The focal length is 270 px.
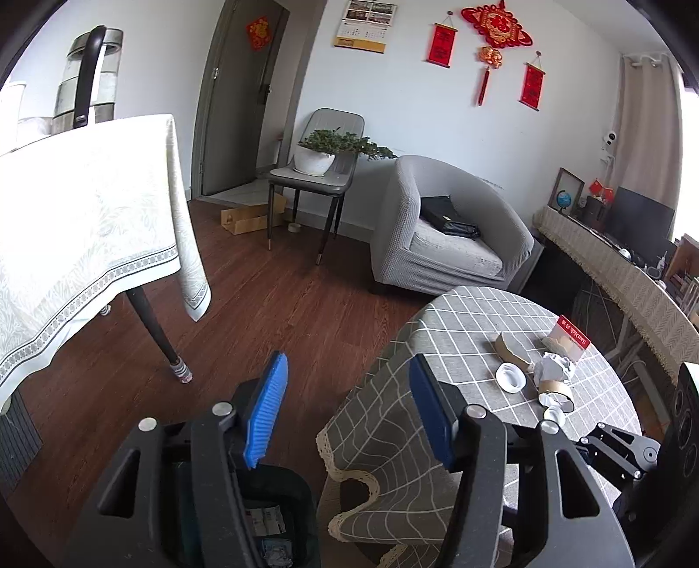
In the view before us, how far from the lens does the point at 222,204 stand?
75.52 inches

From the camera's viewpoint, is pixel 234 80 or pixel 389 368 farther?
pixel 234 80

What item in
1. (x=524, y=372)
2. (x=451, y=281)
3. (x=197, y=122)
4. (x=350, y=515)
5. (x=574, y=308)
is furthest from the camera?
(x=197, y=122)

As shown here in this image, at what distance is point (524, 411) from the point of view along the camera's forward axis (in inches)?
9.00

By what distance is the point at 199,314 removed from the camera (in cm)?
52.9

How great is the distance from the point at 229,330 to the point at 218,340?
0.220 ft

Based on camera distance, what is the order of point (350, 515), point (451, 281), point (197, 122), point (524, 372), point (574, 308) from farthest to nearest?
point (197, 122), point (574, 308), point (451, 281), point (524, 372), point (350, 515)

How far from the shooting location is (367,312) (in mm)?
1178

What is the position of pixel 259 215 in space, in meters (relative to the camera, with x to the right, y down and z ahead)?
(-0.588, -0.494, 1.688)

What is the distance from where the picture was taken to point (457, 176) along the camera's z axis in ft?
4.56

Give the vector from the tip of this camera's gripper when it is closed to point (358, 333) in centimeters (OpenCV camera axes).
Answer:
(4.4, 14.0, 92.2)

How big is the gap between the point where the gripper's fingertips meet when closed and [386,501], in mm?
237

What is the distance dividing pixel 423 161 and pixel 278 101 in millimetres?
1819

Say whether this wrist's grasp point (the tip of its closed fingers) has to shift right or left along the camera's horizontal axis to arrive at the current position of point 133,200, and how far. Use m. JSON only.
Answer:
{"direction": "left", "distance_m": 0.333}

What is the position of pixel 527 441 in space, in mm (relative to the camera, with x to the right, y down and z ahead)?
(58, 49, 61)

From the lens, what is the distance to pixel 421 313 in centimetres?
35.4

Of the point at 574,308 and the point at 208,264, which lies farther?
the point at 574,308

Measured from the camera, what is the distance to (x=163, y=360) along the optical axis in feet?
2.35

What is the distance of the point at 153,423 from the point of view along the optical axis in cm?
6.1

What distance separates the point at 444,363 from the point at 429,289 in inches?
38.14

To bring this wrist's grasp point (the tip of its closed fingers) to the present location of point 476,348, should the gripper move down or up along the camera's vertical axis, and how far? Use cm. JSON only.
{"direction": "down", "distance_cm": 4.0}

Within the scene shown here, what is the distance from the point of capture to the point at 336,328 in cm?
105.4

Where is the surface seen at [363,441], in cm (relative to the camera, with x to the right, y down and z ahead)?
(1.9, 17.5, 27.2)

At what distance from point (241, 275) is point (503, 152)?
1.68 m

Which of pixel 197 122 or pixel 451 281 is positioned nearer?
pixel 451 281

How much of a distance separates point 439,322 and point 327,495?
1.752ft
